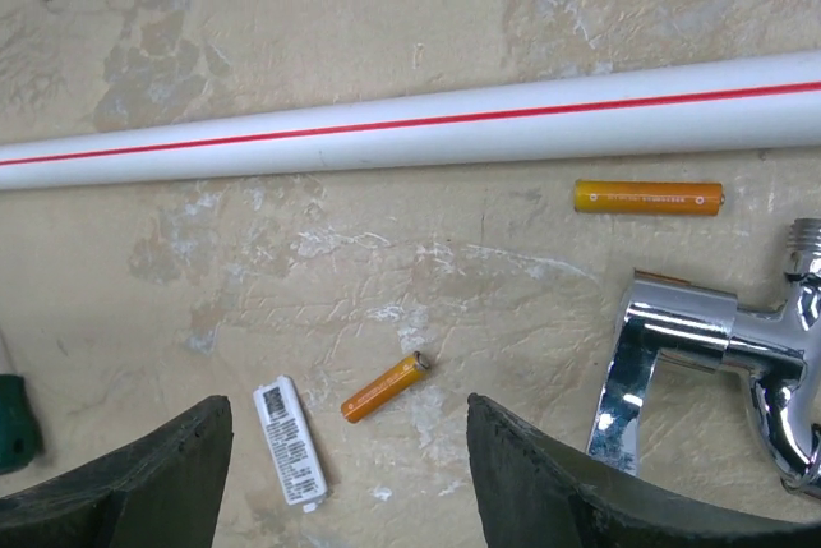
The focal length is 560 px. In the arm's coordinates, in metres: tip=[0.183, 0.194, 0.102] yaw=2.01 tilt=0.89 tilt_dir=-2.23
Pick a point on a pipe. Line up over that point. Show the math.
Pipe: pixel (796, 98)
Going straight down, the gripper lands at: (453, 370)
Offset right in the image ≈ 0.103 m
Offset up in the image ≈ 0.083 m
Image right, in the arm's axes = (cos(yaw), sin(yaw)) = (cos(2.01), sin(2.01)) = (-0.425, 0.905)
Image up, in the arm's axes = (-sin(yaw), cos(yaw)) = (-0.905, -0.425)
Move = offset right × image right + offset up × image up = 0.103 × (-0.425, 0.905) + 0.083 × (-0.905, -0.425) = (-0.119, 0.058) m
New position = tip + move = (0.183, 0.194) + (-0.119, 0.058) = (0.064, 0.252) m
Length of the move = √((-0.119)² + 0.058²) = 0.132 m
Lined up before the move (within 0.02 m)? 0.132 ≥ 0.02, so no
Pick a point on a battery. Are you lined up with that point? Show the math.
Battery: pixel (600, 197)
Going straight down, the gripper lands at: (453, 370)
Offset right in the image ≈ 0.054 m
Offset up in the image ≈ 0.063 m
Image right, in the arm's axes = (cos(yaw), sin(yaw)) = (cos(2.01), sin(2.01)) = (-0.425, 0.905)
Image up, in the arm's axes = (-sin(yaw), cos(yaw)) = (-0.905, -0.425)
Move = offset right × image right + offset up × image up = 0.054 × (-0.425, 0.905) + 0.063 × (-0.905, -0.425) = (-0.080, 0.022) m
New position = tip + move = (0.183, 0.194) + (-0.080, 0.022) = (0.103, 0.216) m
Length of the move = √((-0.080)² + 0.022²) = 0.083 m
Lined up (within 0.02 m)? 0.083 ≥ 0.02, so no
